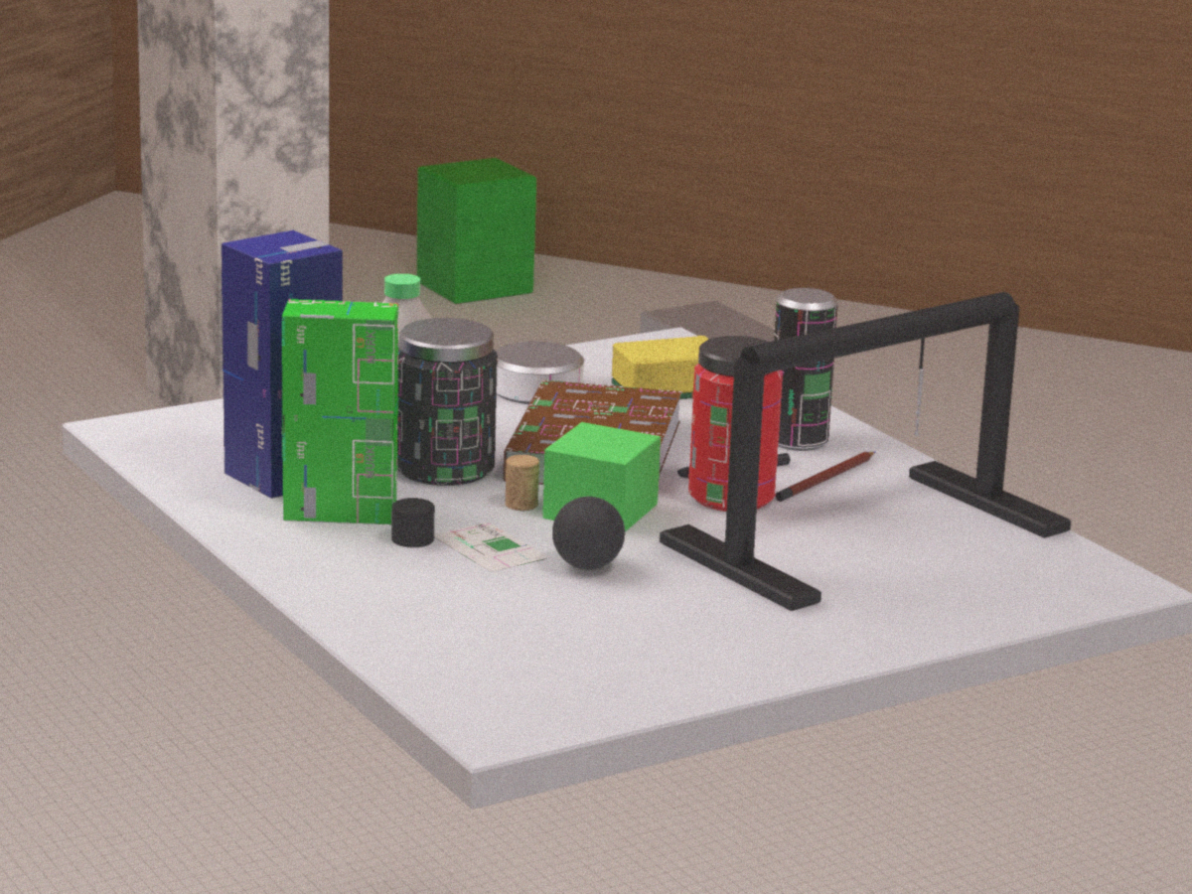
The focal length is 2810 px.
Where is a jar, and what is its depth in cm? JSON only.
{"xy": [446, 401], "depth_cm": 229.8}
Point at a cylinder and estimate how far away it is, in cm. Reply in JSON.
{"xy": [412, 522], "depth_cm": 219.3}
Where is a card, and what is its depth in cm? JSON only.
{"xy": [490, 546], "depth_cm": 220.7}
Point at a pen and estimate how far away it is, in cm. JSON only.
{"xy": [823, 476], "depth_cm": 236.1}
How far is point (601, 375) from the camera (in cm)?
260.7
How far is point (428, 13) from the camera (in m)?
5.774
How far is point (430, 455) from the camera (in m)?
2.315
